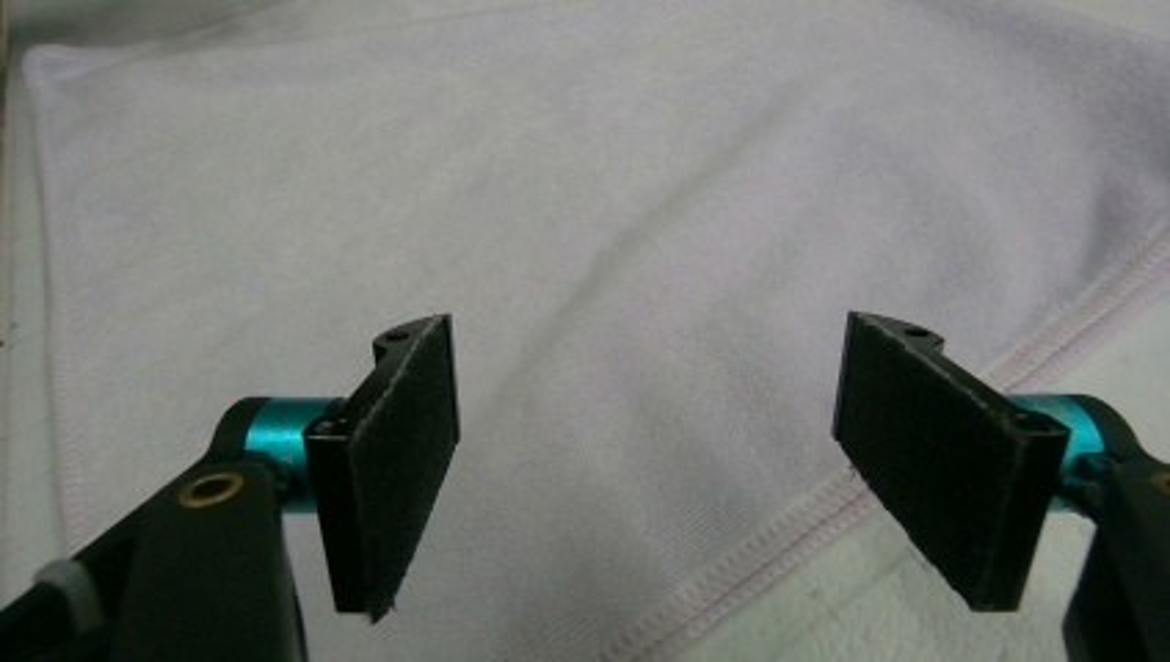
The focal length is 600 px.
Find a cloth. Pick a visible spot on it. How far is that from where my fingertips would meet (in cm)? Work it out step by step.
Where the fingertips would meet: pixel (631, 365), depth ≈ 11.2 cm
Cloth: pixel (655, 177), depth ≈ 21.2 cm
Ahead = object depth - fingertip depth = 21.2 - 11.2 = 10.0 cm
Right of the fingertips ≈ 1.6 cm
Down from the fingertips ≈ -6.0 cm
Total distance = sqrt(ahead^2 + right^2 + down^2) = sqrt(10.0^2 + 1.6^2 + (-6.0)^2) = 11.8 cm
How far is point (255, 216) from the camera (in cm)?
21.8
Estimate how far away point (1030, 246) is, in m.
0.184
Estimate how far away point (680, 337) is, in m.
0.172
